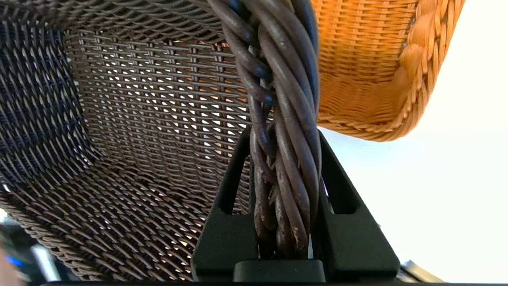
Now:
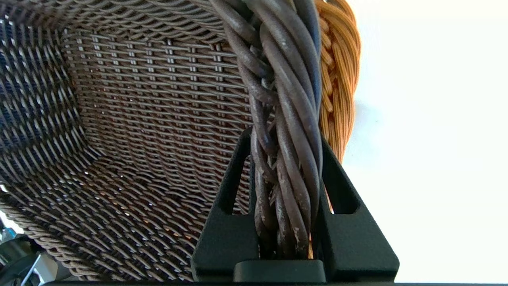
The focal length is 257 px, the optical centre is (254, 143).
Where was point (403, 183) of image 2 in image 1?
[487, 92]
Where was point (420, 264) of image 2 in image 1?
[495, 179]
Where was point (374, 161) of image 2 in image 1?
[458, 73]
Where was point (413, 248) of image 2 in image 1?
[489, 161]
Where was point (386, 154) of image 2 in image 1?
[472, 64]
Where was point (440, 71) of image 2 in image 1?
out of view
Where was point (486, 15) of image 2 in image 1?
out of view
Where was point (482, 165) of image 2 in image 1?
out of view
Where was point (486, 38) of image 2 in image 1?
out of view
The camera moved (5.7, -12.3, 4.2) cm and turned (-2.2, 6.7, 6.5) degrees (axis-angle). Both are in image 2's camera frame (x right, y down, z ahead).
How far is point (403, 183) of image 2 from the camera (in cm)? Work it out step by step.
Match in image 1: (487, 92)
Lens distortion: small
Corrected for the turn = (487, 92) rotated by (2.2, -6.7, -6.5) degrees = (432, 64)
Disparity in y = 64 - 183 = -119 px
Pixels from centre = 64 - 143 = -79 px
Depth = (focal length * move down - pixels from centre * move ahead) / disparity = (257 * (-12.3) - (-79) * 4.2) / (-119) = (-3161.1 - (-331.8)) / (-119) = -2829.3 / (-119) = 23.8 cm
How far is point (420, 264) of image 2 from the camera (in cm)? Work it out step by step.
Match in image 1: (495, 179)
Lens distortion: small
Corrected for the turn = (495, 179) rotated by (2.2, -6.7, -6.5) degrees = (445, 143)
Disparity in y = 143 - 264 = -121 px
Pixels from centre = 143 - 143 = 0 px
Depth = (focal length * move down - pixels from centre * move ahead) / disparity = (257 * (-12.3) - 0 * 4.2) / (-121) = (-3161.1 - 0) / (-121) = -3161.1 / (-121) = 26.1 cm
